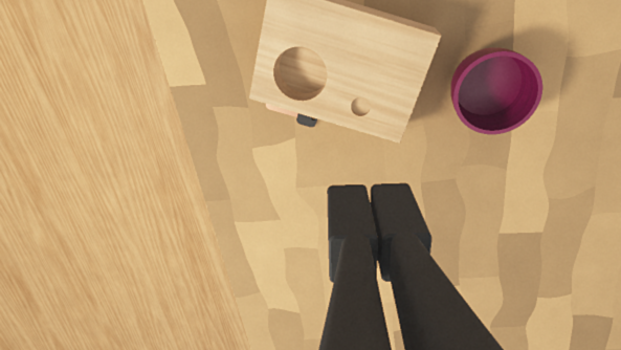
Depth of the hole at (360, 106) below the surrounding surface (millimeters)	5
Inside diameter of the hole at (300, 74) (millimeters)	43
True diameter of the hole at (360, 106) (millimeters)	16
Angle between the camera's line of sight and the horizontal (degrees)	61
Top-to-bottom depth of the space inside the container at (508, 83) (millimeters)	32
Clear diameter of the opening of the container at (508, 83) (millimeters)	61
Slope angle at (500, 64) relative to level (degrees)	0
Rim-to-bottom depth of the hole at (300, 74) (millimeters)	22
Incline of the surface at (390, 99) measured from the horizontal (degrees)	0
